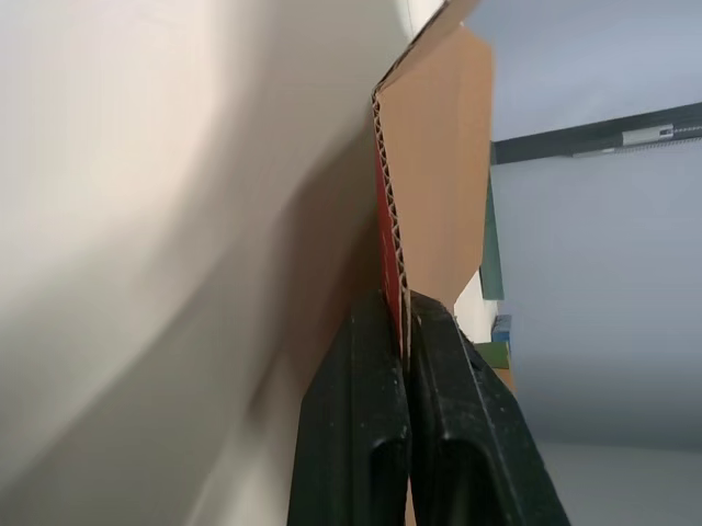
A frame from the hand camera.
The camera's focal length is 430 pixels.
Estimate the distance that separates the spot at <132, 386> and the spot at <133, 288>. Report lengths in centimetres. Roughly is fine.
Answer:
Around 2cm.
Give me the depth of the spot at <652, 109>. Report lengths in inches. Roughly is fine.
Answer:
The depth is 30in.
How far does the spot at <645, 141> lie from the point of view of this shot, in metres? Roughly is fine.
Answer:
Approximately 0.78m.
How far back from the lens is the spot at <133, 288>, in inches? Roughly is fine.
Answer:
About 3in.
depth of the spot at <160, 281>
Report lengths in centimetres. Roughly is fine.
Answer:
Estimated at 9cm.
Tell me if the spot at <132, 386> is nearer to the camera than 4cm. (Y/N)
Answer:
N
